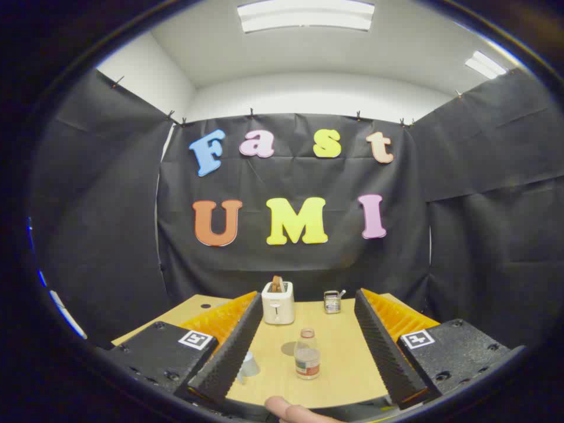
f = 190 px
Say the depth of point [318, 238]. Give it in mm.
About 1057 mm
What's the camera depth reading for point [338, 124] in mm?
About 1247 mm
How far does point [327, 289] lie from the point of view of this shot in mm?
About 981 mm
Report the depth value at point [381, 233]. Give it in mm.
About 1023 mm
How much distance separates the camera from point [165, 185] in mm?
About 1161 mm
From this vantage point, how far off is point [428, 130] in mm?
About 971 mm
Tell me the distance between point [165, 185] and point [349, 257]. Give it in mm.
About 1306 mm
